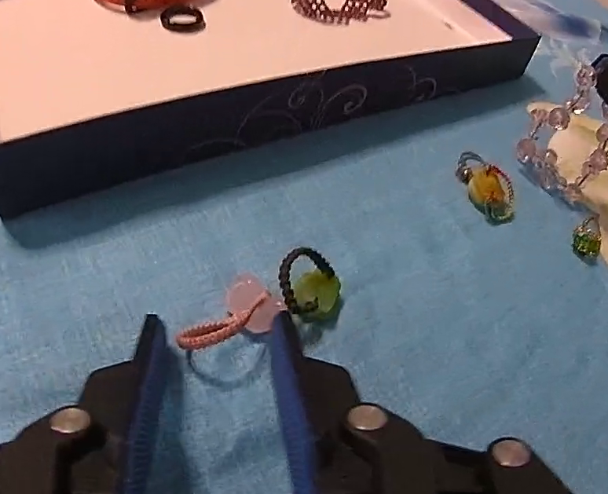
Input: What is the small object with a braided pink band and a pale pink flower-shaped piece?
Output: It is a ring with a pink flower decoration.
Input: What's the distance to point (264,470) from the camera position? Report lengths in millimetres.
Output: approximately 114 mm
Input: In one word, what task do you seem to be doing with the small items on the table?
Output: Grasping
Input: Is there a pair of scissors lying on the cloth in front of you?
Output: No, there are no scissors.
Input: Report the point-to-point distance between point (545,257) and point (82,133). Report lengths in millimetres.
Output: approximately 180 mm
